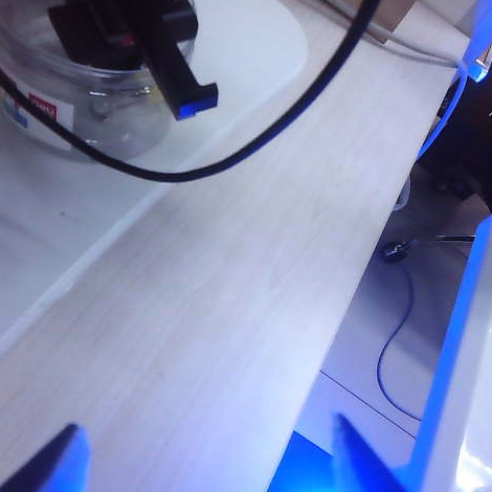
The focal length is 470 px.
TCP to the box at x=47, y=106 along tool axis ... 166 mm
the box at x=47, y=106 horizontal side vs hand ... left
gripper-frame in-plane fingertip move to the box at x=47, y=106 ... left by 91 mm, up by 25 mm
